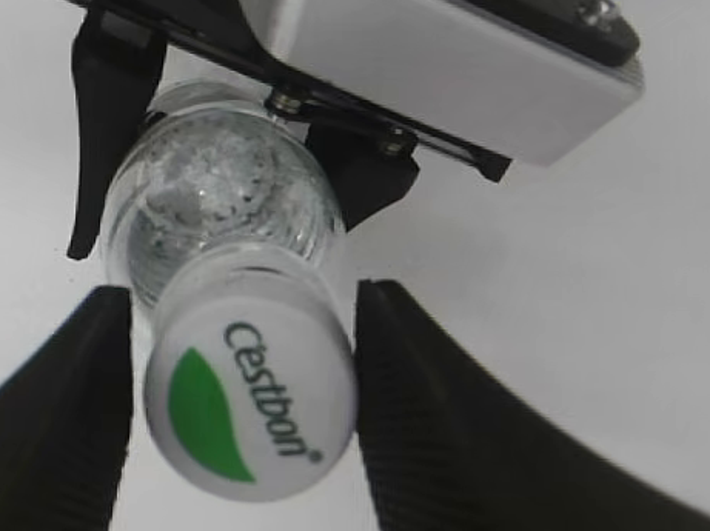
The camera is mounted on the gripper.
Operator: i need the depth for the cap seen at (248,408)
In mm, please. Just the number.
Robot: 107
